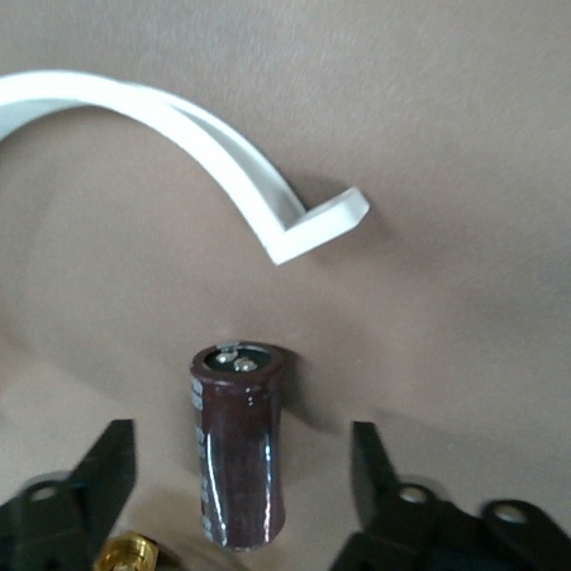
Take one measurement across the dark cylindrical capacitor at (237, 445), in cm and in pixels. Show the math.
True size ≈ 2.5 cm
Endpoints: (197, 446), (277, 445)
Apparent size = √((277 − 197)² + (446 − 445)²) = 80 px
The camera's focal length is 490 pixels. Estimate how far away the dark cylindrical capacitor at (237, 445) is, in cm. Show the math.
Depth = focal length × true size ÷ apparent size = 490 × 2.5 ÷ 80 = 15.3 cm
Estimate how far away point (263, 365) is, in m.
0.154
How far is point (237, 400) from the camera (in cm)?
14.5
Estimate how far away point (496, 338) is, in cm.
14.9
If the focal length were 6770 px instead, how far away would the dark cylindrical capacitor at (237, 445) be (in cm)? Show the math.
Depth = focal length × true size ÷ apparent size = 6770 × 2.5 ÷ 80 = 211.6 cm
